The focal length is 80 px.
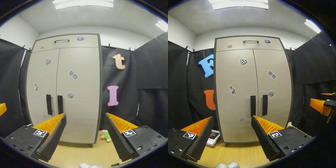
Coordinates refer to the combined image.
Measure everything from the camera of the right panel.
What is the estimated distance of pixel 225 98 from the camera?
1.296 feet

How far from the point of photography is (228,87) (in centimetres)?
40.2

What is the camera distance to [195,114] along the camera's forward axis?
0.698 meters

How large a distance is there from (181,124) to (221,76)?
0.836 meters

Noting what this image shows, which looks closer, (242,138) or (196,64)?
(242,138)

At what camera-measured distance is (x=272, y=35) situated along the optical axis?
130.5 centimetres

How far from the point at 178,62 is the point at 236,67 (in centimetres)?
77.8

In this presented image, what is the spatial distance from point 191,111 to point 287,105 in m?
1.078

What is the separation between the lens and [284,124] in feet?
1.516

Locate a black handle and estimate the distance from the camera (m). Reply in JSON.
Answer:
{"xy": [250, 41], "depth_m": 0.440}

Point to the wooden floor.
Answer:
(236,154)

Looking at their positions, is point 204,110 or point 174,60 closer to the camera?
point 174,60

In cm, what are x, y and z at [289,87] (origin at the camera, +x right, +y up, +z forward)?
(26.9, -2.3, 47.8)

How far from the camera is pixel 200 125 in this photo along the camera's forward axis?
0.080 metres

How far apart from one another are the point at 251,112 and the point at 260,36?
60.1 centimetres

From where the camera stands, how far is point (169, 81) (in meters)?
0.405

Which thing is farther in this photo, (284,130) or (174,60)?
(174,60)

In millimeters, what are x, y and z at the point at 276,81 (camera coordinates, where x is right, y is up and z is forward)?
(157, 16, 456)

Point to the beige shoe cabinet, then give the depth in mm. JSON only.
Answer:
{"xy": [252, 70], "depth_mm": 434}

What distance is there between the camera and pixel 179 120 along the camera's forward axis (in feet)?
1.392
